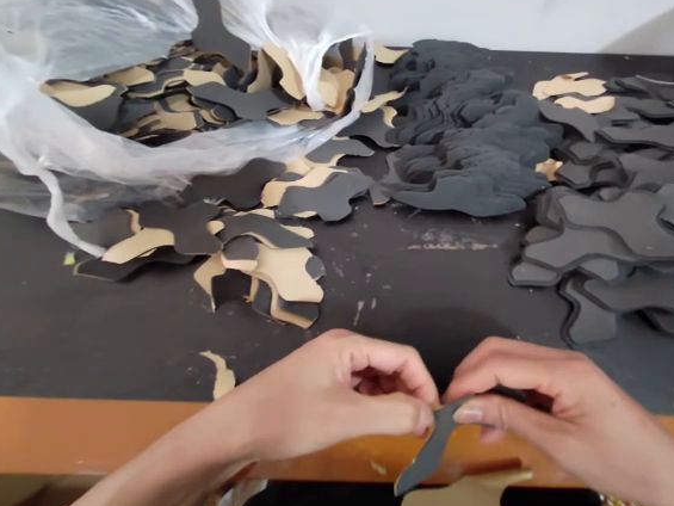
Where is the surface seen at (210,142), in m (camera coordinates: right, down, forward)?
(-0.110, -0.128, 0.332)

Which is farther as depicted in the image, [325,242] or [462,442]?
[325,242]

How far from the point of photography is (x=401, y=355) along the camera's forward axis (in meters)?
0.24

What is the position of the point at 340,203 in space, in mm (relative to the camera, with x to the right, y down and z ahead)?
(4, -61, 351)

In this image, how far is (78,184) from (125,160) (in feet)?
0.22

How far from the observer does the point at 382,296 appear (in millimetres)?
326

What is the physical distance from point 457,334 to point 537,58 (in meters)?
0.48

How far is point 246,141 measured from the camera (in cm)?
35.2

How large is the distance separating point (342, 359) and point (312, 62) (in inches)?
12.07

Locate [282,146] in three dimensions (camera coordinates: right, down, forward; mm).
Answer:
(-56, -142, 374)

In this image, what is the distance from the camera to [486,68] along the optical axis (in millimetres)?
349

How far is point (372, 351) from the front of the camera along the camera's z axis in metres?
0.24

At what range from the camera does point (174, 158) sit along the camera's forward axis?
309mm

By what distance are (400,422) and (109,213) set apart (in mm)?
315

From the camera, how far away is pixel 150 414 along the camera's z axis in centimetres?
32.1

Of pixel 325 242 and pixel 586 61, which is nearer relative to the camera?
pixel 325 242

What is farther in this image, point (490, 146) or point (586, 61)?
point (586, 61)

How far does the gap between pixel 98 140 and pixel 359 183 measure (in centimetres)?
20.0

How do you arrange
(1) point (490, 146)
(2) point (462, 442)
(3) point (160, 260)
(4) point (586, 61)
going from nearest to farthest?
1. (2) point (462, 442)
2. (1) point (490, 146)
3. (3) point (160, 260)
4. (4) point (586, 61)

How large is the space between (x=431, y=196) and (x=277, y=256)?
14.5 cm

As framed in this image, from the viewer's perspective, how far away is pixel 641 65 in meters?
0.40

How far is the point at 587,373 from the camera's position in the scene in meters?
0.20

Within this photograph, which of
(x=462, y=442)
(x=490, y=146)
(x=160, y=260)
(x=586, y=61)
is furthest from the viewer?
(x=586, y=61)
